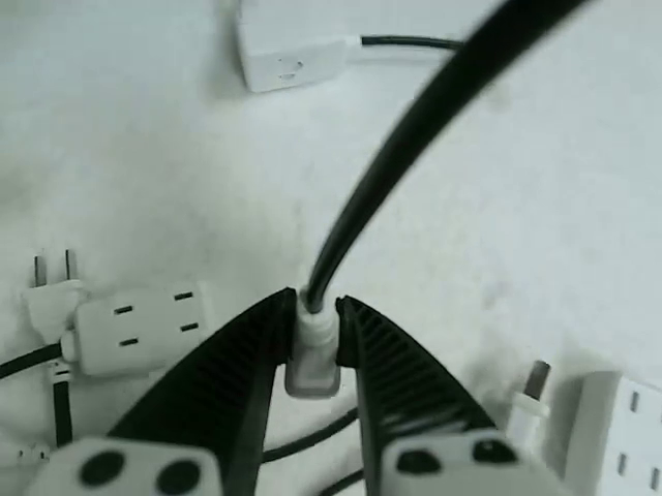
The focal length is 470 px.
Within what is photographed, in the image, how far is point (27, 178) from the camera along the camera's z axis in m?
0.224

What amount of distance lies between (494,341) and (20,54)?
27.6 centimetres

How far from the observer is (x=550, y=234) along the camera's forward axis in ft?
0.684

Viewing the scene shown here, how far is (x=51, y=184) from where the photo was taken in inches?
8.75

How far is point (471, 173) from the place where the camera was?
219 mm

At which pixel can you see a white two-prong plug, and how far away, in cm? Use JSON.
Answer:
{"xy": [309, 365], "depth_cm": 12.7}

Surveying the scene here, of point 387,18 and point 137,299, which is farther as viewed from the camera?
point 387,18

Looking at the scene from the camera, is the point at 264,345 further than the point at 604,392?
No

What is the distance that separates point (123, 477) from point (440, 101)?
7.0 cm

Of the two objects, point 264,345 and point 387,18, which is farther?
point 387,18

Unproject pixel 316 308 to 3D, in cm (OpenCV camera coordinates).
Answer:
(-0.2, 1.7, 12.0)

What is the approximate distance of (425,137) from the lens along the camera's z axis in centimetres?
6.7

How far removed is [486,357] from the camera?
0.191 metres

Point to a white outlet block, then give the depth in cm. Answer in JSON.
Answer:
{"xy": [140, 329], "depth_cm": 19.5}

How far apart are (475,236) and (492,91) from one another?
0.078 m

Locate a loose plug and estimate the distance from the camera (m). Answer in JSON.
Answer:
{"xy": [54, 288], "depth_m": 0.202}

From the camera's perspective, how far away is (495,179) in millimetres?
218

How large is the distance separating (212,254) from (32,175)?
9.8 cm

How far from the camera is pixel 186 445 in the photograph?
0.079m

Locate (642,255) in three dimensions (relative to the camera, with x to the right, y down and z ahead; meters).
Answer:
(0.138, 0.006, 0.205)
